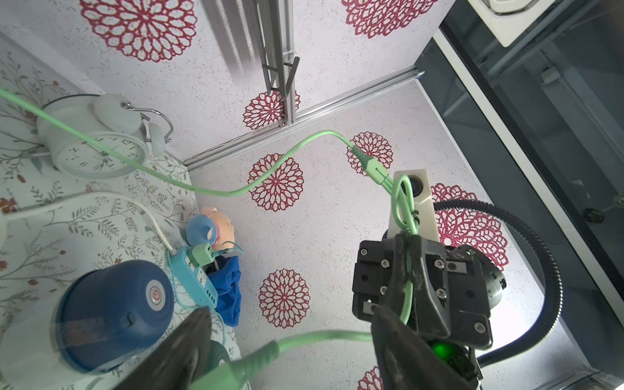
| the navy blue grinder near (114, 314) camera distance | 18.5 cm |
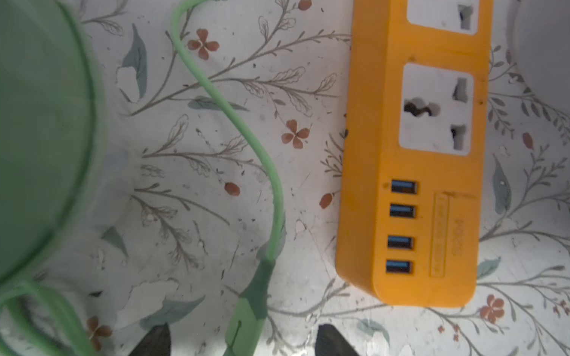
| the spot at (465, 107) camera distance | 12.0 cm |
